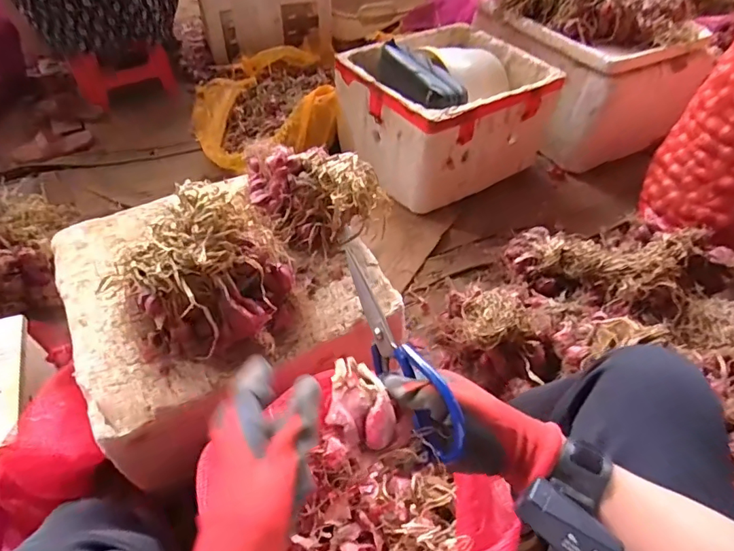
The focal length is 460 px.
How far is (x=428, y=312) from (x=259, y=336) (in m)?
0.562

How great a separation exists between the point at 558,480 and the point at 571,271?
770 millimetres

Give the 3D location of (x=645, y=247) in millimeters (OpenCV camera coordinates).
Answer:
(635, -63, 1052)

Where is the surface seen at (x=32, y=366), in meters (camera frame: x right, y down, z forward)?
(-0.569, 0.156, 0.786)

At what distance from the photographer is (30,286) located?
3.109ft

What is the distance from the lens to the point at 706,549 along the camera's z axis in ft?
1.033

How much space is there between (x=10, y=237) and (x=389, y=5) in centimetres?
165.2

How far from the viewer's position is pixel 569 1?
1.338 metres

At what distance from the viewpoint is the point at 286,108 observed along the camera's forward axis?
1.421 meters

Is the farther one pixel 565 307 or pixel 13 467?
pixel 565 307

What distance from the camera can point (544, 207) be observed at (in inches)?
60.77

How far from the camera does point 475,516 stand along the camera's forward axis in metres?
0.508

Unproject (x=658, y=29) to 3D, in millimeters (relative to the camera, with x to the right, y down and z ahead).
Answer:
(839, -706, 1325)

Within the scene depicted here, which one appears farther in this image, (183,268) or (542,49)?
(542,49)

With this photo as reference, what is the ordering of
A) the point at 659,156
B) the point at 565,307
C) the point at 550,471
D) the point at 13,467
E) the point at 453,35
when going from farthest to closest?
the point at 453,35
the point at 659,156
the point at 565,307
the point at 13,467
the point at 550,471

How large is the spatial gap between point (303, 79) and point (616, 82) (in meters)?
0.951

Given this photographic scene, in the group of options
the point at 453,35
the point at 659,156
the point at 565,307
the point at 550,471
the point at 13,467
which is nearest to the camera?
the point at 550,471

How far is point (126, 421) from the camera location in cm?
57.3

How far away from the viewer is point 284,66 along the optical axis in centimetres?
166.7

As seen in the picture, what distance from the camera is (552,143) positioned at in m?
1.483

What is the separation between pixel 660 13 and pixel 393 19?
40.66 inches

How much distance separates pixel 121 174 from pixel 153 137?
0.448 meters

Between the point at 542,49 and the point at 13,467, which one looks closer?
the point at 13,467
